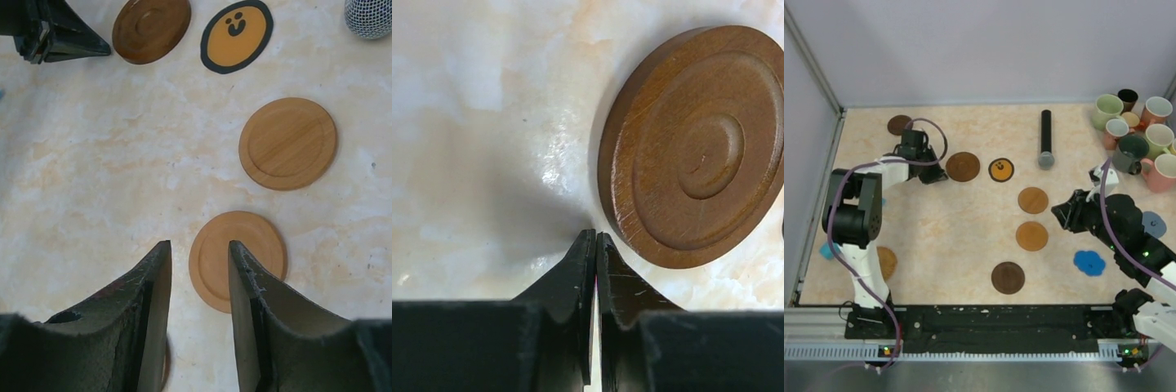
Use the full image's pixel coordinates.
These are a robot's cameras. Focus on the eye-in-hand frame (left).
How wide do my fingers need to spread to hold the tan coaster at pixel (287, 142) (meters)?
0.089
